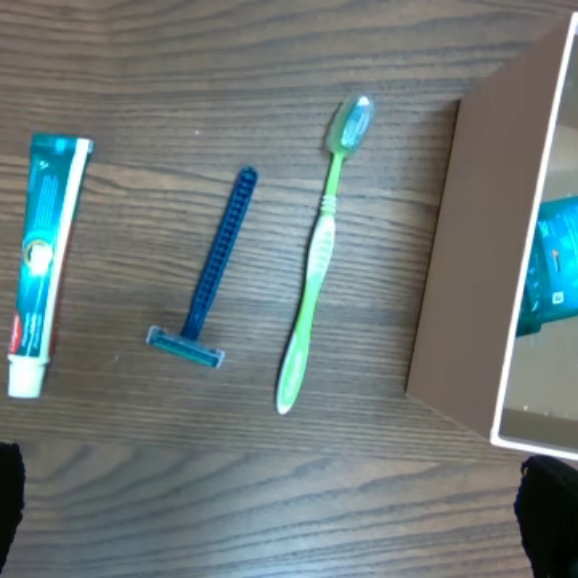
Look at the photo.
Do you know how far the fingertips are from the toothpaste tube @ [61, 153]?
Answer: 24.8 centimetres.
